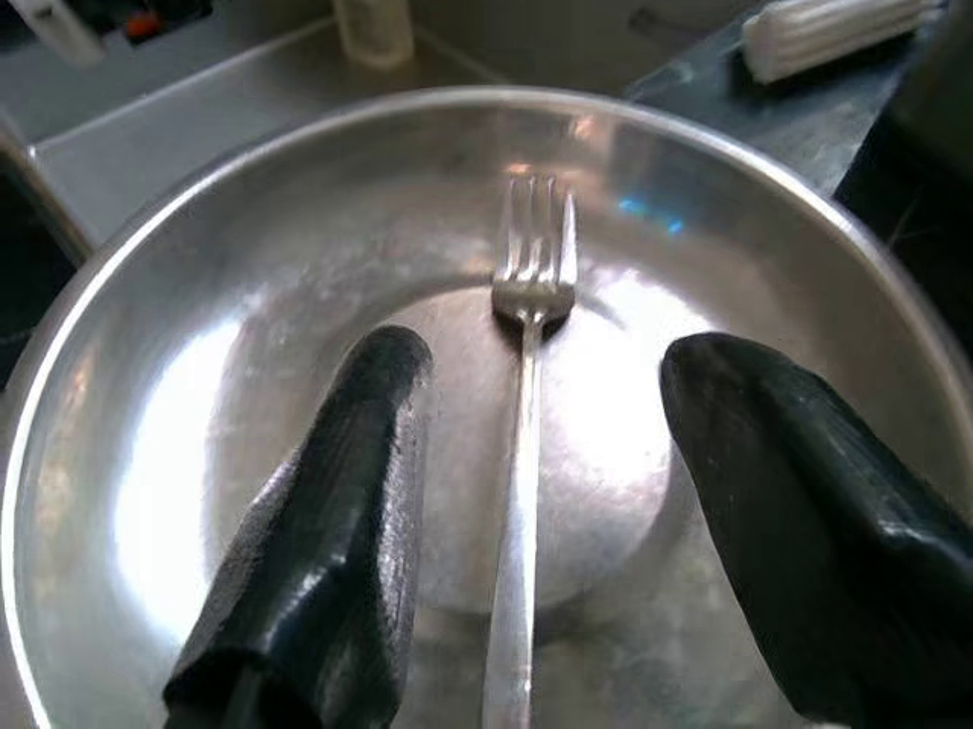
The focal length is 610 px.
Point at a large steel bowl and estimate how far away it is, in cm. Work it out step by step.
Pixel: (174, 372)
Edge pixels: (485, 88), (486, 623)
Size in pixels = sqrt((486 - 485)^2 + (623 - 88)^2) = 535 px
Real size: about 13.1 cm
Distance from the camera = focal length * real size / size in pixels = 610 * 13.1 / 535 = 14.9 cm
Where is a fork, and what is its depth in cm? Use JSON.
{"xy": [535, 274], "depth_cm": 16.0}
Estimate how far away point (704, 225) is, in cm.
16.2
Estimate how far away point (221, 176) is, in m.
0.146
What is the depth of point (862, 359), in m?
0.134
